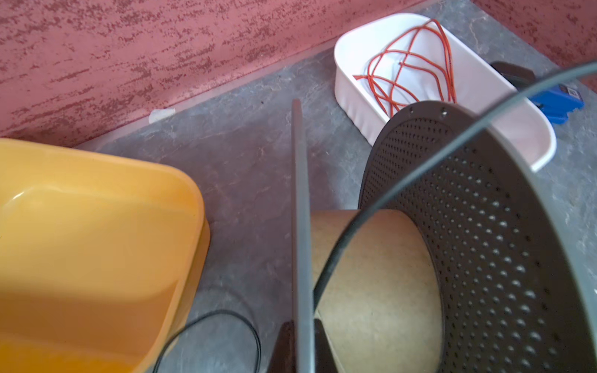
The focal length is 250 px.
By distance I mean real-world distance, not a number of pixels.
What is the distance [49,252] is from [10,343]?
0.074 metres

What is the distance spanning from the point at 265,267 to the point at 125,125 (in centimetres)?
27.1

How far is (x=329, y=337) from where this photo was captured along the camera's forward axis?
0.098m

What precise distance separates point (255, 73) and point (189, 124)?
121 millimetres

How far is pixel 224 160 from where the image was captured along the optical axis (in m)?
0.308

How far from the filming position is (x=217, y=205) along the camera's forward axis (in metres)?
0.282

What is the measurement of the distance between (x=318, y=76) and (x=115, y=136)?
0.288 metres

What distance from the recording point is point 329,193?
0.295 meters

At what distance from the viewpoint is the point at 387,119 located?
260 millimetres

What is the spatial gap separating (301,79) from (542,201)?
13.64 inches

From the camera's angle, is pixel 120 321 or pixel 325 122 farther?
pixel 325 122

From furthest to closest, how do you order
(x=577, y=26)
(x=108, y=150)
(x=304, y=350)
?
(x=577, y=26), (x=108, y=150), (x=304, y=350)

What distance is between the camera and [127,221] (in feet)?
0.874

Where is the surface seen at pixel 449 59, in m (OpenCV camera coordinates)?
(0.186, -0.145, 0.310)

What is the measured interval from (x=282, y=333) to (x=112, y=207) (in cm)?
27.0

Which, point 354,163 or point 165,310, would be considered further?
point 354,163

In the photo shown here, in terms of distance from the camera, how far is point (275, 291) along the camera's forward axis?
0.246 m

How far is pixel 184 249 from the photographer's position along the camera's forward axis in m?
0.256

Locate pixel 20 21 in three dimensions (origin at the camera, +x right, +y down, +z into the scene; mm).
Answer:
(-239, -133, 220)

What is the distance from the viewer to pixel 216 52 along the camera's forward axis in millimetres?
342

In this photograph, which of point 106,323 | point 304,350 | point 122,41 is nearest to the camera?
point 304,350

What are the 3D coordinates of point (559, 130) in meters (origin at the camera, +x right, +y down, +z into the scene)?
(0.370, -0.073, 0.354)

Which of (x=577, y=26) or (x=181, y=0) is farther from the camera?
(x=577, y=26)
